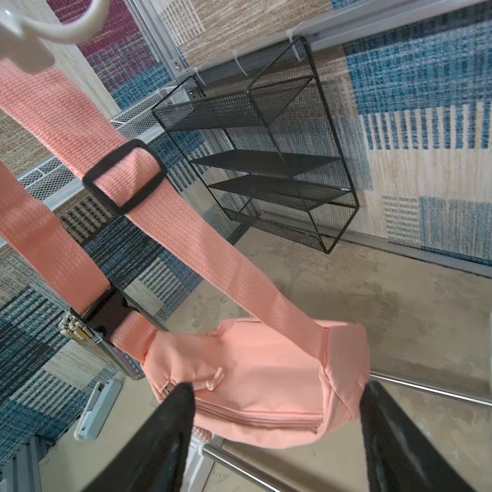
The left/right gap between the gripper fingers and the strap located at x=40, y=99 measures 0.129 m to the left.
The camera sees the pink bag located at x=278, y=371 at a depth of 0.331 m.
The distance from the camera to the strap located at x=40, y=99 is 0.148 m.
